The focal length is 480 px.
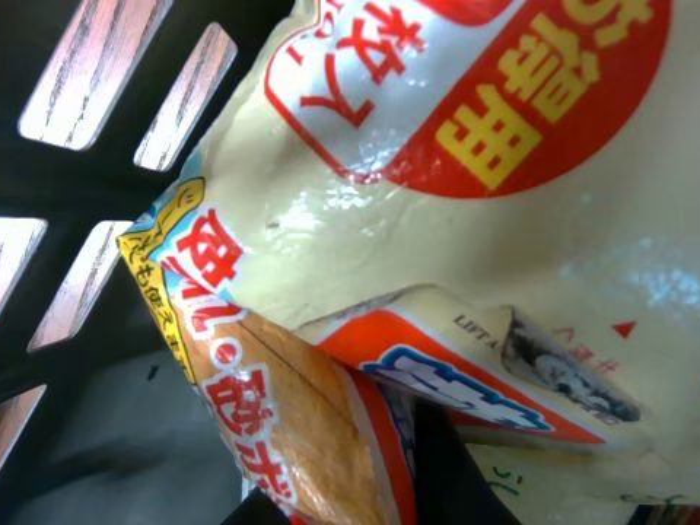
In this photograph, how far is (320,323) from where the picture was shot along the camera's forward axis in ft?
0.22

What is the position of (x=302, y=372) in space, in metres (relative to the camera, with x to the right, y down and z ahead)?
(-0.007, 0.016, 0.069)

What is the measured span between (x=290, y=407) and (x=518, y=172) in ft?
0.15

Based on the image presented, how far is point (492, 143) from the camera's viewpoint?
60 millimetres

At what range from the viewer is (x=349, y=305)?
66 mm

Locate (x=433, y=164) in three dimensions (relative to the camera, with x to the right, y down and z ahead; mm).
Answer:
(11, -13, 62)

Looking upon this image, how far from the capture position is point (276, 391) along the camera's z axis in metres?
0.07

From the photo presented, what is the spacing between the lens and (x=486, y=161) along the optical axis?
6.1cm

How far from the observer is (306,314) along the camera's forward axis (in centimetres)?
6.7

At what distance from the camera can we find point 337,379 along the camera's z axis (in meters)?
0.07

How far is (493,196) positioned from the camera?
61mm

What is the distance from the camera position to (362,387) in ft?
0.23

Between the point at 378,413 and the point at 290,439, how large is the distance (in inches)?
0.51

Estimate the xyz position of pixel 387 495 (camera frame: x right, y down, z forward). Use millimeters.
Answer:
(5, 31, 63)
